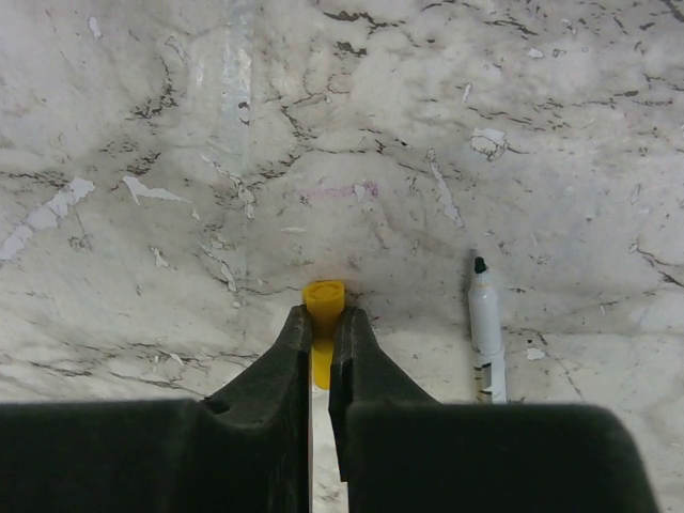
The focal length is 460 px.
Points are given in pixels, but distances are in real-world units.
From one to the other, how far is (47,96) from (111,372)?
0.121 m

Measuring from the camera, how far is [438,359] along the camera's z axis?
0.513 ft

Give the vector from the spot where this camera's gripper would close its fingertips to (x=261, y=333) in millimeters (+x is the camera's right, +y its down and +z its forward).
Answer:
(-26, 8, 18)

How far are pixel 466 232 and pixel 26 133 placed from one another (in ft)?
0.426

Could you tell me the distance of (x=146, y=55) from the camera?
0.115 meters

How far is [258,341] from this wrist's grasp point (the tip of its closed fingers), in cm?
3.6

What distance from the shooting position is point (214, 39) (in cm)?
10.9

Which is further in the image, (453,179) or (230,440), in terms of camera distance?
(453,179)

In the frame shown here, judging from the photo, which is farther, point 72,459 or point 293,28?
point 293,28

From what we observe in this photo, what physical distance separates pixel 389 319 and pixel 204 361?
0.263 ft

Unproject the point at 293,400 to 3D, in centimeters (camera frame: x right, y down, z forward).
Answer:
(-0.8, 2.4, 7.6)

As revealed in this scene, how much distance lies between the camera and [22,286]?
179 millimetres

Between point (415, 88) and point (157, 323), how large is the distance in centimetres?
12.7

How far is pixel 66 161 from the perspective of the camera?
0.139 meters

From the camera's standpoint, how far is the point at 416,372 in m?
0.162

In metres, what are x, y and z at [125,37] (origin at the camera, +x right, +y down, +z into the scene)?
(-0.053, -0.053, 0.114)

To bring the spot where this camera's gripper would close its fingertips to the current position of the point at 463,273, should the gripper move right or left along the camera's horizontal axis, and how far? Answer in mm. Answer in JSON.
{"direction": "right", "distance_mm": 39}

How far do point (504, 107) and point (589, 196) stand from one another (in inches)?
1.25

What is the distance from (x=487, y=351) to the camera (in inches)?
5.42

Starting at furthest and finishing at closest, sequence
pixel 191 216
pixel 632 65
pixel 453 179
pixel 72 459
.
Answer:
pixel 191 216 > pixel 453 179 > pixel 632 65 > pixel 72 459

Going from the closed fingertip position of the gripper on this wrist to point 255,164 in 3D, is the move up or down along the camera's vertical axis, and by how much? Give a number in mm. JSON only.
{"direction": "up", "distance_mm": 44}

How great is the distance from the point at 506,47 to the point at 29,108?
127 millimetres

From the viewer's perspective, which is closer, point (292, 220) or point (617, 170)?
point (617, 170)

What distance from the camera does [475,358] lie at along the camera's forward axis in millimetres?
141

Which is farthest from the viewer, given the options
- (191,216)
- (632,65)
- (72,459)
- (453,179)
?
(191,216)

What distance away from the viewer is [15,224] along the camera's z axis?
0.159 metres

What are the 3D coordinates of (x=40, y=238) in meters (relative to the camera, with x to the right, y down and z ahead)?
(-0.104, -0.006, 0.161)
